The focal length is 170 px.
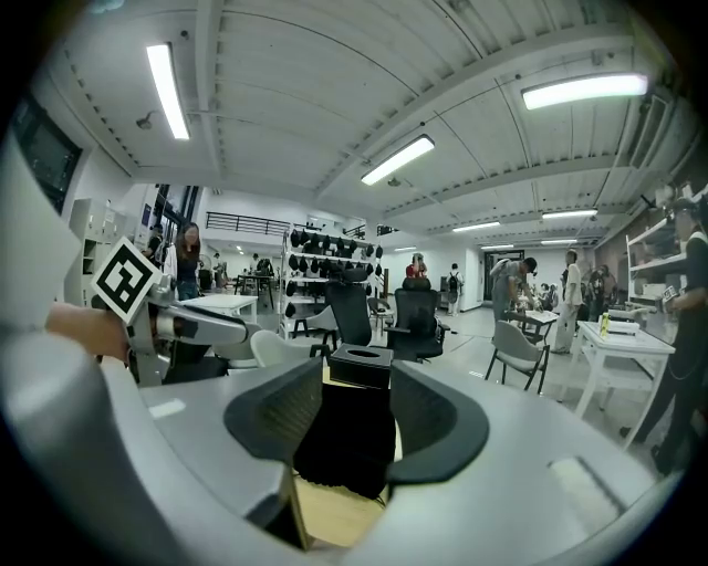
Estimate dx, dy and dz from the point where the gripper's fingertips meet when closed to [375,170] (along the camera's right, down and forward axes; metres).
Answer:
(0.230, -1.467, 1.862)

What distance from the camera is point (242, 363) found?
37.20 inches

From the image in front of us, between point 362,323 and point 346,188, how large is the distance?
9.125 feet

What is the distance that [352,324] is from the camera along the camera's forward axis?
1.272m

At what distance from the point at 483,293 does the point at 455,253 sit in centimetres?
187.0

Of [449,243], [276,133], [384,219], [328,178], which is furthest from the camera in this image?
[449,243]

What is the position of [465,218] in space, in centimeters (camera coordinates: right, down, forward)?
(281.9, -158.3, 384.0)

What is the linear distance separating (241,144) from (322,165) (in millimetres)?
1273

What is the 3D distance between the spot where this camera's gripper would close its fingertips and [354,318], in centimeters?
125.5

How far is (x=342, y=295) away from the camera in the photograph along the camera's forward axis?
1.283m

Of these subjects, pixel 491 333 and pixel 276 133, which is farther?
pixel 491 333

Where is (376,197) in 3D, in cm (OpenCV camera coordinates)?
(39.6, -177.1, 343.1)

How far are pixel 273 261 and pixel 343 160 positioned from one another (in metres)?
3.185

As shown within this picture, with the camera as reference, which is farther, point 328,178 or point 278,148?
point 328,178

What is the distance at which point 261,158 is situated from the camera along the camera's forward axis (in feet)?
6.831

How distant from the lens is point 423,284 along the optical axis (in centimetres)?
194.1

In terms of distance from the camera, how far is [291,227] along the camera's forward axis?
252.5 centimetres

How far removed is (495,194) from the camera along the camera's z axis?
8.150 feet

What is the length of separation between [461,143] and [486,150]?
1.271ft

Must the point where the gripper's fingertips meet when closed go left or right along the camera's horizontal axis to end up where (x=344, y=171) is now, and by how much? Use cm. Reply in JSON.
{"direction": "left", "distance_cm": 20.6}

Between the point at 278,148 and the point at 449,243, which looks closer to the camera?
the point at 278,148

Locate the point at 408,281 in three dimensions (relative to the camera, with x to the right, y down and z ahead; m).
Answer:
(0.619, 0.041, 2.005)

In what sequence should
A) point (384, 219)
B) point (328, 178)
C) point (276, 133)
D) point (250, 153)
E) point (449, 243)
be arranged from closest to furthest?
point (276, 133) → point (250, 153) → point (328, 178) → point (384, 219) → point (449, 243)

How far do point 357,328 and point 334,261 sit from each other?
6.206 ft

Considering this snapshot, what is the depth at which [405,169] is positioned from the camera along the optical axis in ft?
7.780

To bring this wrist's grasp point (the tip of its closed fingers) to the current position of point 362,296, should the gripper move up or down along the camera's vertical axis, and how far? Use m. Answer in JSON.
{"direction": "down", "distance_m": 0.122}

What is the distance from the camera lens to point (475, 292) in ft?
15.710
